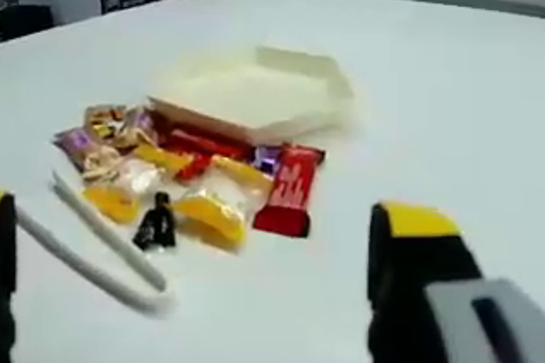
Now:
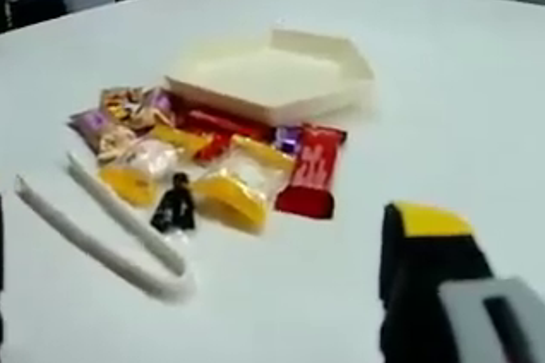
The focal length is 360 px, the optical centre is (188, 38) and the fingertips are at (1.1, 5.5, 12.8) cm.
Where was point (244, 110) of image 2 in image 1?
[224, 130]
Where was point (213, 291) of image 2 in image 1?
[194, 307]
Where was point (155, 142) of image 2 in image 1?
[137, 162]
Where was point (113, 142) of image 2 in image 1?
[98, 161]
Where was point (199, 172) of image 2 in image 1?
[180, 191]
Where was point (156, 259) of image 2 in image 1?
[138, 276]
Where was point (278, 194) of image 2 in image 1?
[256, 213]
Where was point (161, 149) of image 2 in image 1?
[144, 169]
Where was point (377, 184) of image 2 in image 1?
[356, 200]
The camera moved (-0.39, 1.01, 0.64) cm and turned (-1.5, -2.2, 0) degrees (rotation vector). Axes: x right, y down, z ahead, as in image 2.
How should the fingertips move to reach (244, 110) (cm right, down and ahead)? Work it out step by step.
Match in image 1: (224, 130)
Lens distortion: too large to triangulate
Estimated depth ~ 27.9 cm
Right of the camera = (x - centre x) * depth / focal length = (244 - 188) * 27.9 / 360 = 4.3 cm
Down from the camera = (y - centre y) * depth / focal length = (110 - 38) * 27.9 / 360 = 5.6 cm
Offset = (right, down, depth) - fingertips = (4.3, 5.6, 27.9) - (1.1, 5.5, 12.8) = (3.2, 0.1, 15.1) cm
Between the fingers? no
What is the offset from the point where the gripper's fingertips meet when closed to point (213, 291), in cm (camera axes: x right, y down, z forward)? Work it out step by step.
Match in image 1: (194, 307)
Lens distortion: too large to triangulate
Estimated depth ~ 14.4 cm
Right of the camera ~ 1.2 cm
Down from the camera ~ 12.5 cm
Offset = (right, down, depth) - fingertips = (1.2, 12.5, 14.4) - (1.1, 5.5, 12.8) = (0.1, 7.0, 1.6) cm
Between the fingers? no
